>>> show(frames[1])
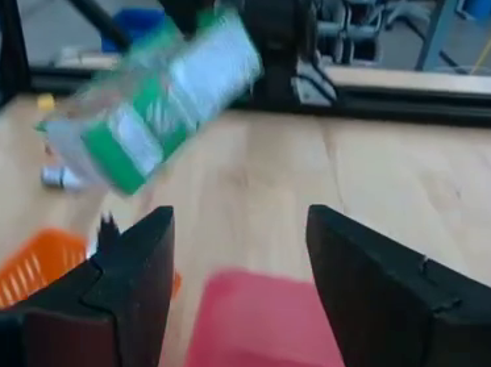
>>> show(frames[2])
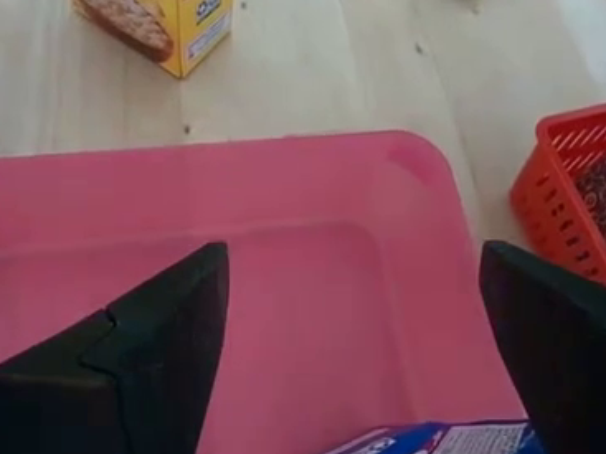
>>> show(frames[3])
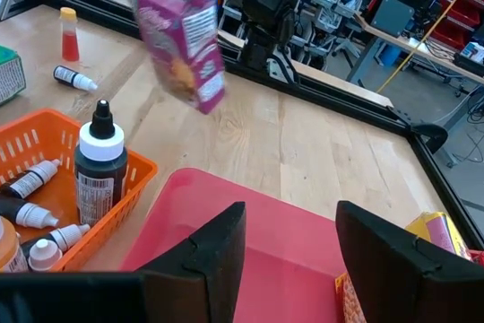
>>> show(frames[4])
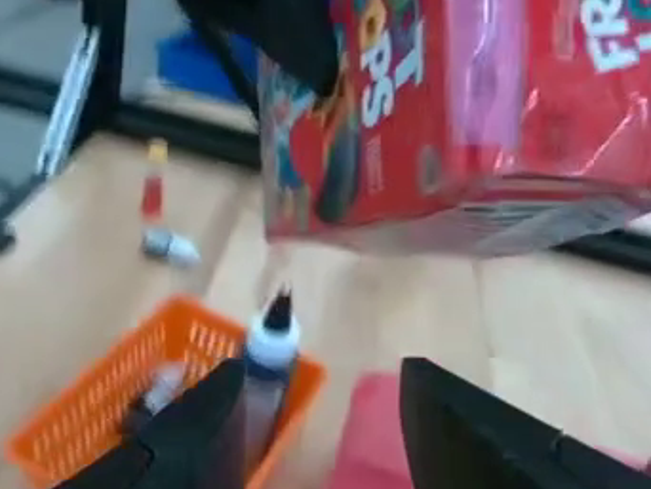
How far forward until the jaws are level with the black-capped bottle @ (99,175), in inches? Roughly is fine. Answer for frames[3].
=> About 3 in.
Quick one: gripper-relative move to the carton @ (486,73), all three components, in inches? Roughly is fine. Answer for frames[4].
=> Right by 1 in, up by 2 in, forward by 1 in.
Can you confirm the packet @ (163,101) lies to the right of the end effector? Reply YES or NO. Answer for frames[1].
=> NO.
